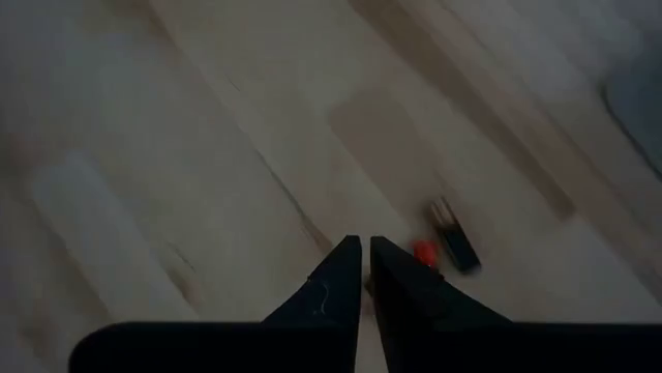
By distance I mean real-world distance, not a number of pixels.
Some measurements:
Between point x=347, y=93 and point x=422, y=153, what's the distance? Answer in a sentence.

The real-world distance between point x=347, y=93 and point x=422, y=153 is approximately 63mm.

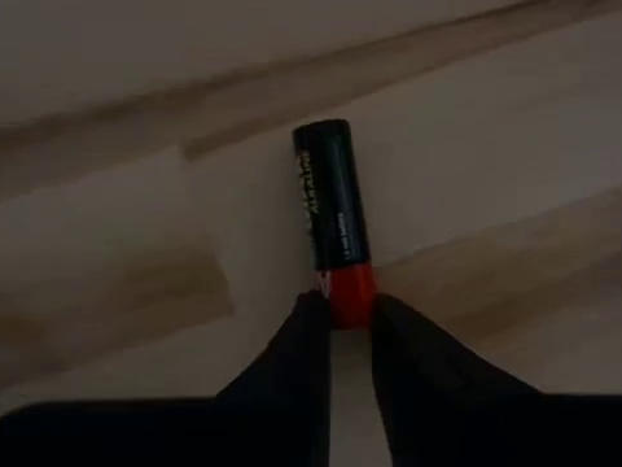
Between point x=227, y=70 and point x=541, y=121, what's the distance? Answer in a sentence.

The real-world distance between point x=227, y=70 and point x=541, y=121 is approximately 85mm.

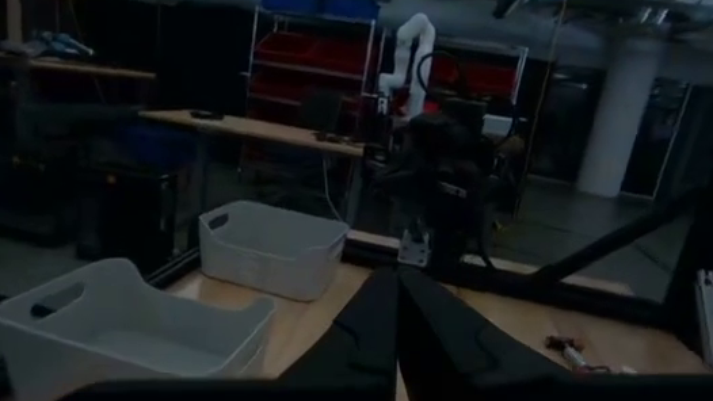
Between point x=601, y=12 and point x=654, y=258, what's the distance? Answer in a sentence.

The real-world distance between point x=601, y=12 and point x=654, y=258 is approximately 2418mm.

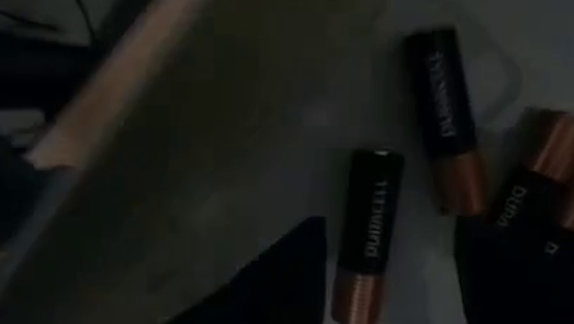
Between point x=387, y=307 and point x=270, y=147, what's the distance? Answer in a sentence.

The real-world distance between point x=387, y=307 and point x=270, y=147 is approximately 58mm.

